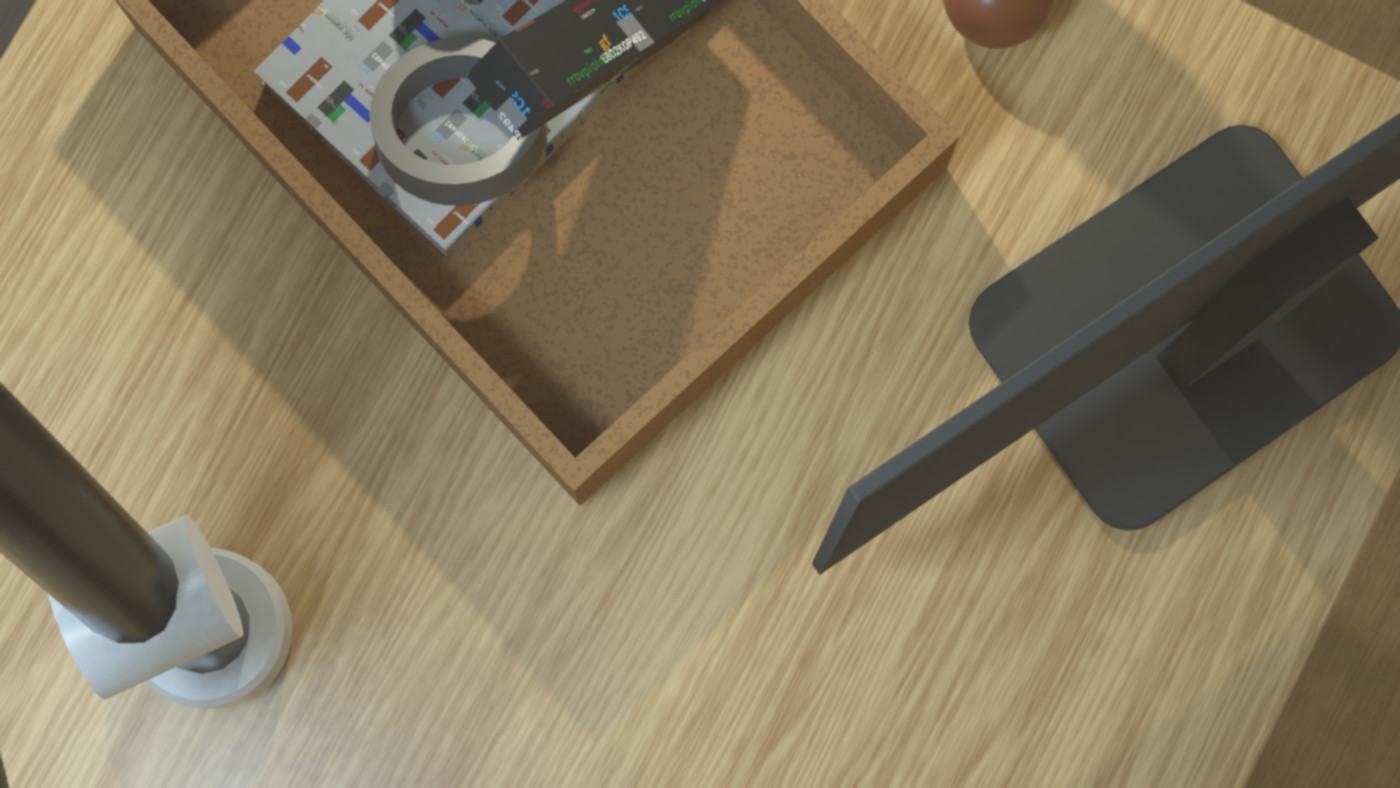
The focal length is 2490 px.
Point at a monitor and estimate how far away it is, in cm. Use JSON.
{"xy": [1188, 377], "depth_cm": 143.3}
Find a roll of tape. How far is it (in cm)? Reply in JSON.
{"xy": [429, 174], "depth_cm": 141.4}
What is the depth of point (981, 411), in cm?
103.8
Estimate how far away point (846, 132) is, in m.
1.50
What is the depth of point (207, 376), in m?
1.48
